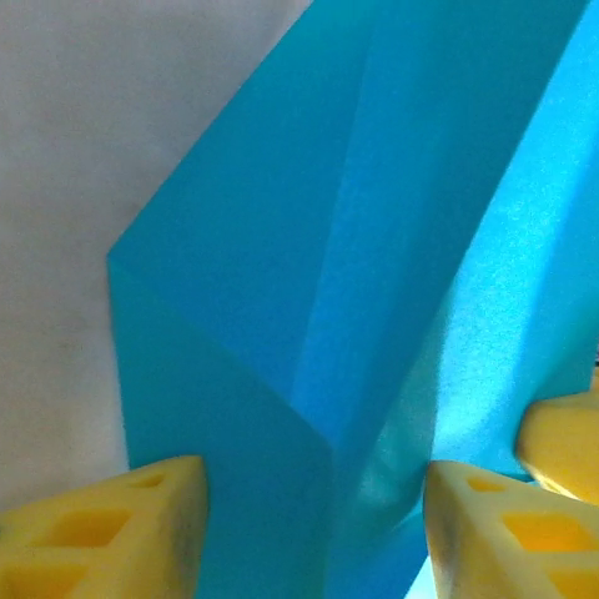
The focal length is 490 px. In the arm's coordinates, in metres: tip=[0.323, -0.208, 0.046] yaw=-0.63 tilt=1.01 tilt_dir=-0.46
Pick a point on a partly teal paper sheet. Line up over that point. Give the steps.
Partly teal paper sheet: pixel (302, 348)
Going straight down, the gripper lands at: (316, 482)
Offset right in the picture ≈ -0.008 m
Offset up in the picture ≈ 0.031 m
Picture right, in the arm's axes = (cos(yaw), sin(yaw)) = (cos(-0.63), sin(-0.63)) = (0.808, -0.589)
Picture up, in the arm's axes = (-sin(yaw), cos(yaw)) = (0.589, 0.808)
Move = offset right · picture right + offset up · picture up = -0.008 · (0.808, -0.589) + 0.031 · (0.589, 0.808) = (0.012, 0.030) m
Target = tip + move = (0.323, -0.208) + (0.012, 0.030) = (0.335, -0.178) m
Length of the move = √(0.012² + 0.030²) = 0.032 m
Lined up before moving (within 0.02 m)? 0.032 ≥ 0.02, so no
